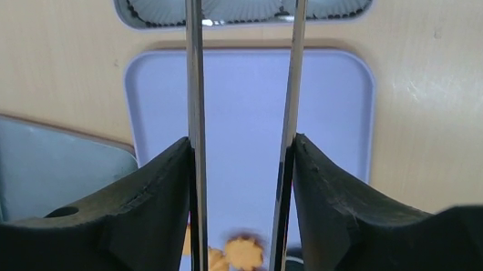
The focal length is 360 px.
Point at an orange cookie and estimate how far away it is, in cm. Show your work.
Pixel: (242, 251)
Edge pixels: (226, 255), (262, 255)
Span in pixels = 262 - 226 = 36 px
True span ≈ 3.8 cm
Distance from the camera = focal length * true span / span in pixels = 360 * 3.8 / 36 = 38.0 cm
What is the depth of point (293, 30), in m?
0.266
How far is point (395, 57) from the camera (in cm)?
29.2
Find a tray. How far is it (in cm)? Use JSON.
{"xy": [38, 167], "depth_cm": 39.2}
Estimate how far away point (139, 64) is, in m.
0.327
